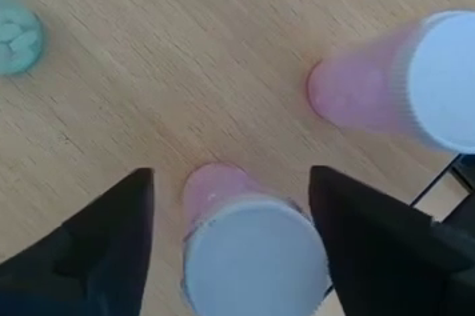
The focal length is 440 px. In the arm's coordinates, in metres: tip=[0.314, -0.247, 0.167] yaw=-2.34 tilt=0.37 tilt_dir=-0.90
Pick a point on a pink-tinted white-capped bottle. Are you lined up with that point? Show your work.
Pink-tinted white-capped bottle: pixel (251, 255)
Going straight down, the gripper lands at: (237, 184)
Error right in the picture ≈ -0.003 m
Error up in the picture ≈ -0.006 m
Picture right, in the arm's axes = (cos(yaw), sin(yaw)) = (cos(-2.34), sin(-2.34)) = (-0.696, -0.718)
Picture up, in the arm's axes = (-sin(yaw), cos(yaw)) = (0.718, -0.696)
Move = error right * picture right + error up * picture up = -0.003 * (-0.696, -0.718) + (-0.006) * (0.718, -0.696) = (-0.002, 0.006) m
Goal = tip + move = (0.314, -0.247) + (-0.002, 0.006) = (0.312, -0.241) m
Distance to move = sqrt((-0.002)^2 + 0.006^2) = 0.006 m
Lined up (within 0.02 m)? 0.006 < 0.02, so yes
